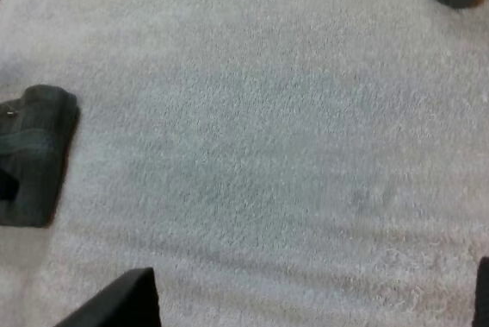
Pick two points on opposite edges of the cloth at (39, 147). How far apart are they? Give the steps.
True size: about 14.8 cm
Edge pixels: (39, 85), (39, 226)
Size in pixels = 226 - 85 = 141 px
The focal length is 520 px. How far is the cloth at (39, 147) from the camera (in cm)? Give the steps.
Depth = focal length * true size / size in pixels = 520 * 14.8 / 141 = 54.6 cm
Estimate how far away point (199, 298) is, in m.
0.42
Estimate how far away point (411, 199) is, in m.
0.38
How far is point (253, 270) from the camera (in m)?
0.41
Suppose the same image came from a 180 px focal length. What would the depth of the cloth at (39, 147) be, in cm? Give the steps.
Depth = focal length * true size / size in pixels = 180 * 14.8 / 141 = 18.9 cm
